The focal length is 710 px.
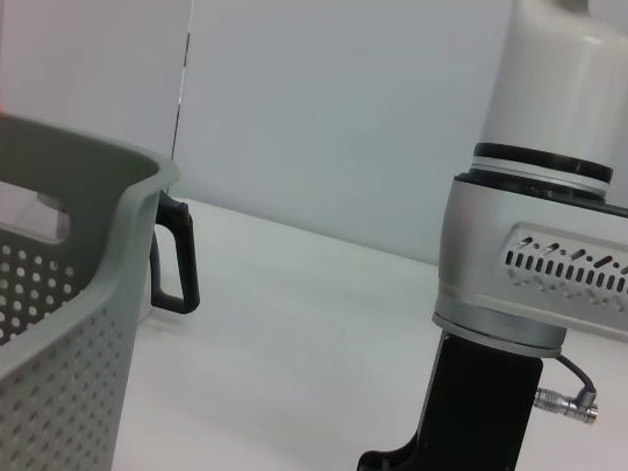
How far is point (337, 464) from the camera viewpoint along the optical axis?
465 mm

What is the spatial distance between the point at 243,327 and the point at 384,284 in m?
0.23

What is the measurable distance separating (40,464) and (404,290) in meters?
0.56

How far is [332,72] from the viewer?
86.2cm

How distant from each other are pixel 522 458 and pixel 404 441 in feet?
0.30

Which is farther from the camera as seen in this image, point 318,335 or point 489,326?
point 318,335

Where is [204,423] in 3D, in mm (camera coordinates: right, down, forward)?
(-74, 127, 474)

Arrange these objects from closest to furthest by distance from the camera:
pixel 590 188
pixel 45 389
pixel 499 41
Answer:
1. pixel 45 389
2. pixel 590 188
3. pixel 499 41

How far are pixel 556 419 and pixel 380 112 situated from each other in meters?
0.42

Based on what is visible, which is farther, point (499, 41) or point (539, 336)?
point (499, 41)

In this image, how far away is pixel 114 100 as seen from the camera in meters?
0.74

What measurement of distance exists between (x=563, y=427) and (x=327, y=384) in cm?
19.5

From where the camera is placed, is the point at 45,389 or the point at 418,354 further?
the point at 418,354

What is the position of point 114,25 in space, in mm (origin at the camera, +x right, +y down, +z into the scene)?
(-198, -209, 701)

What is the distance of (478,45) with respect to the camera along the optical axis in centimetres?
82.8

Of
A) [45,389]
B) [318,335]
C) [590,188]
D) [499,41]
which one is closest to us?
[45,389]

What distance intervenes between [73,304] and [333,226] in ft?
2.19

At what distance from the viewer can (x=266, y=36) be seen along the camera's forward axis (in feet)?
2.83

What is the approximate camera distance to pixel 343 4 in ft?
2.75

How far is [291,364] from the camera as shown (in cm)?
57.6

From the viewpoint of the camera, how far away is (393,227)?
904 mm

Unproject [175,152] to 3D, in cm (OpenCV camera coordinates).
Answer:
(-18.2, -10.9, 92.4)

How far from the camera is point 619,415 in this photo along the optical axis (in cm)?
62.7
